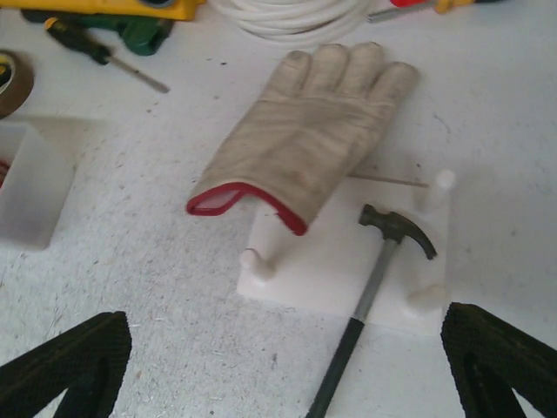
- From the camera, how far is the hammer at [396, 228]?
- approximately 26.3 cm
- Could you estimate how far the work glove at [305, 131] is from the camera?
- approximately 25.3 cm
- distance the hammer at [396, 228] and the work glove at [305, 131]
- approximately 10.4 cm
- Does the gap between the lens and the white peg plate at [305, 270] exceed 66 cm? (Y/N)
- N
- closer one? the point at [257, 171] / the point at [350, 279]
- the point at [257, 171]
- Work out how far the point at [42, 89] is from the camera's viewpoint.
- approximately 40.8 cm
- Find the real distance, not the image one, between the point at [257, 171] and the white peg plate at [305, 270].
- approximately 10.1 cm
- Taking 10 cm as the threshold, is the point at [202, 185] beyond it from the camera? (Y/N)
- Y
